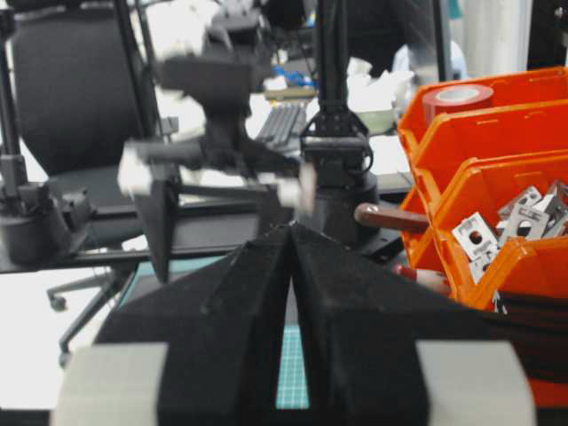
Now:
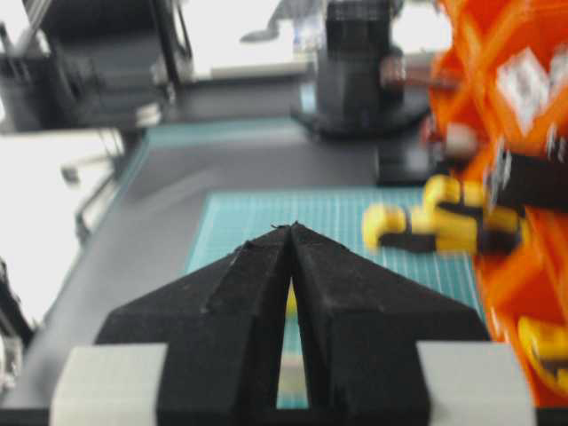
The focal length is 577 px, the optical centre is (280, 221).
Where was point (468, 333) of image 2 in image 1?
on the gripper
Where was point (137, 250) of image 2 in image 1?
hidden
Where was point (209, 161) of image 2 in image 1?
hidden
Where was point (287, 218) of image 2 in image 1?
hidden
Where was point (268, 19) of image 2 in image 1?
hidden
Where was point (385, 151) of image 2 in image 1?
hidden
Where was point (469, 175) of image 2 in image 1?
hidden
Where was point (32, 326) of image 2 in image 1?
out of view
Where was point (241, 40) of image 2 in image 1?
hidden
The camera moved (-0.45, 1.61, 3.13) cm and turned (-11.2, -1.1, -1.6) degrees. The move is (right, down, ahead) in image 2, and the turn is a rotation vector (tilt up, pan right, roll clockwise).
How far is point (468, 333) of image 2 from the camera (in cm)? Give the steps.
In image 1: it moves with the camera, so can't triangulate
Depth by eye ≈ 7.2 cm
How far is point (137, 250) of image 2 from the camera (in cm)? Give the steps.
In image 1: hidden, so can't triangulate
Depth by eye ≈ 60.1 cm
